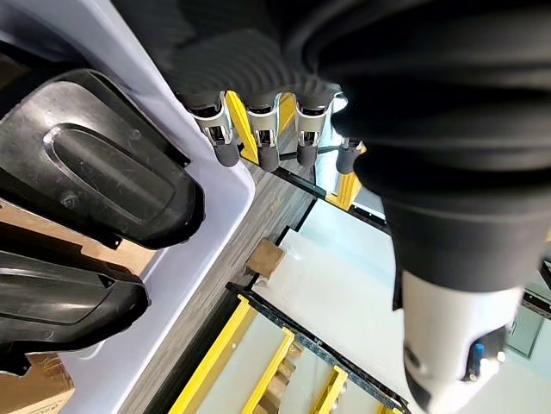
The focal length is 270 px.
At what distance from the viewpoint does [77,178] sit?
0.29 m

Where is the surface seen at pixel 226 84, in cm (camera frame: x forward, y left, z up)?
(8.9, 1.8, 4.5)

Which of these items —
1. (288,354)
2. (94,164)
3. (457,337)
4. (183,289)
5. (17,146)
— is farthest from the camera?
(288,354)

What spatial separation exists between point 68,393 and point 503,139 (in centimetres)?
45.0

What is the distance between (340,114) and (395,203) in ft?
0.09

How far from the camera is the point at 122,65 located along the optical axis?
0.26 meters

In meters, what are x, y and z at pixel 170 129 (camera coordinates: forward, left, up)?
(0.346, 0.142, 0.119)

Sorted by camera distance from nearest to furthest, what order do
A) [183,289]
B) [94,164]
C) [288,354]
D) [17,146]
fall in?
[17,146]
[94,164]
[183,289]
[288,354]

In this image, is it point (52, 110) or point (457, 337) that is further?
point (52, 110)

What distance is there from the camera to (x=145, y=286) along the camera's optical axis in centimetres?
42.9

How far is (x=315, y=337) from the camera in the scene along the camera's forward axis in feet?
6.06

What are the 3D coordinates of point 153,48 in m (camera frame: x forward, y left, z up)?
(0.075, 0.035, 0.048)

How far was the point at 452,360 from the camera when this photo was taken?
6.8 centimetres

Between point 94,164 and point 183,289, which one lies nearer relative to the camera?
point 94,164

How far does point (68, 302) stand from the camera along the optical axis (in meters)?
0.32

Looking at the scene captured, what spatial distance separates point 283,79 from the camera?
8.3cm

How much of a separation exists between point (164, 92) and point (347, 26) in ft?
0.94

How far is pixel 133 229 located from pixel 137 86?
186 millimetres

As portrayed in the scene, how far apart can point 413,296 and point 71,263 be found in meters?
0.36

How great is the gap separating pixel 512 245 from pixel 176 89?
10.4 centimetres

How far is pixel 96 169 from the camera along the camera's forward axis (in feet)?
0.99

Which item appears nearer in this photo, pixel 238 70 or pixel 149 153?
pixel 238 70

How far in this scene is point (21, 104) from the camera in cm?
22.7
